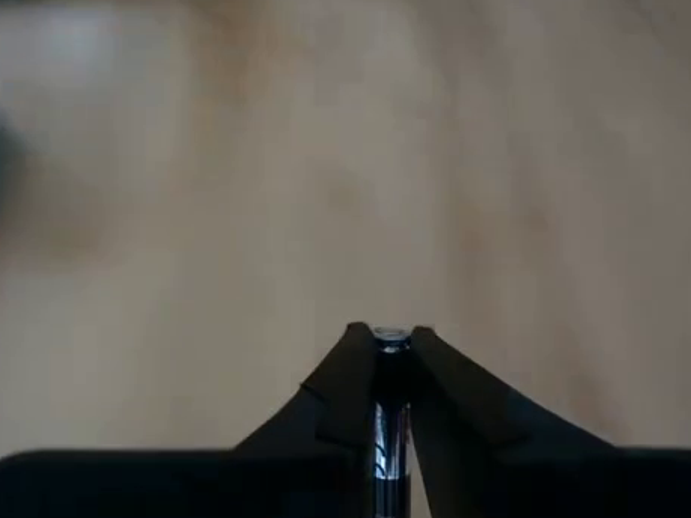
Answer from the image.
Camera-to-pixel [232, 246] range? Answer in a sentence.
The distance from the camera to pixel [232, 246] is 0.252 metres.
Camera-to-pixel [148, 173] range? Answer in a sentence.
The distance from the camera to pixel [148, 173] is 0.283 metres.
Camera-to-pixel [309, 170] range? Answer in a sentence.
The distance from the camera to pixel [309, 170] is 0.270 metres.
Camera-to-pixel [66, 142] range? Answer in a sentence.
The distance from the camera to pixel [66, 142] is 0.304 metres.
